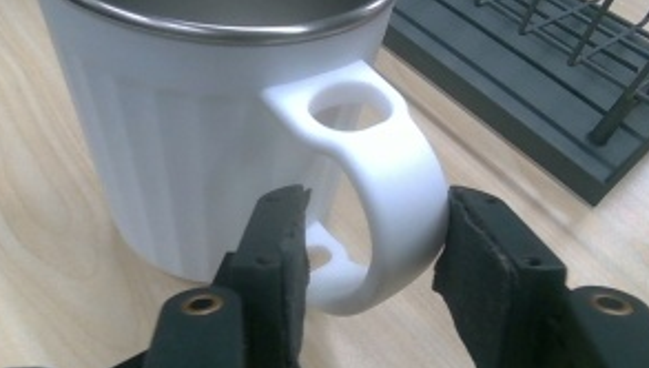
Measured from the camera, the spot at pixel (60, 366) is 5.6 inches away.
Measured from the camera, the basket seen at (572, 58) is 8.2 inches away.
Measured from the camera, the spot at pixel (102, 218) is 7.0 inches away.
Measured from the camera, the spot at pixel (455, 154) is 9.1 inches away.
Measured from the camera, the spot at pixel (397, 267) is 3.4 inches away.
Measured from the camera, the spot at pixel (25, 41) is 9.3 inches away.
